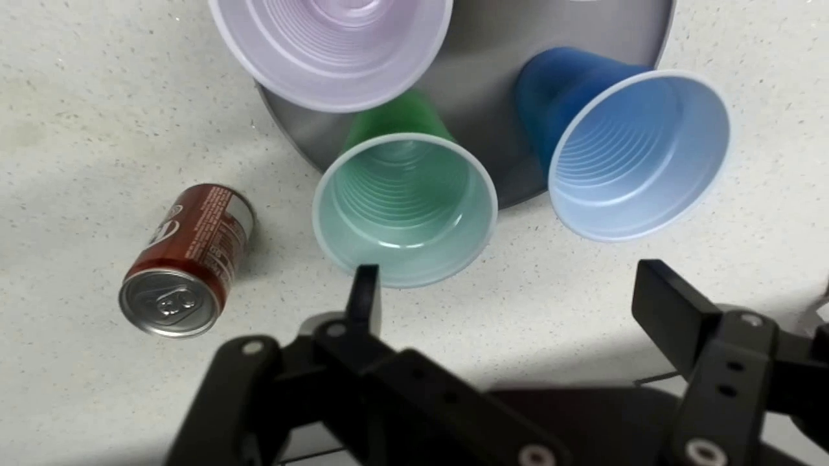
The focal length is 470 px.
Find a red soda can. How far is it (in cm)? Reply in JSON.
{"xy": [179, 277], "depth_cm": 26.4}
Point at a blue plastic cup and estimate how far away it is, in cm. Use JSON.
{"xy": [625, 122], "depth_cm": 28.4}
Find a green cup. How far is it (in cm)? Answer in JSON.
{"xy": [404, 198], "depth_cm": 31.0}
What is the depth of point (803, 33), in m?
0.327
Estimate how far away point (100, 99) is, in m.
0.308
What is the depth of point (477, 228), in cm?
25.5
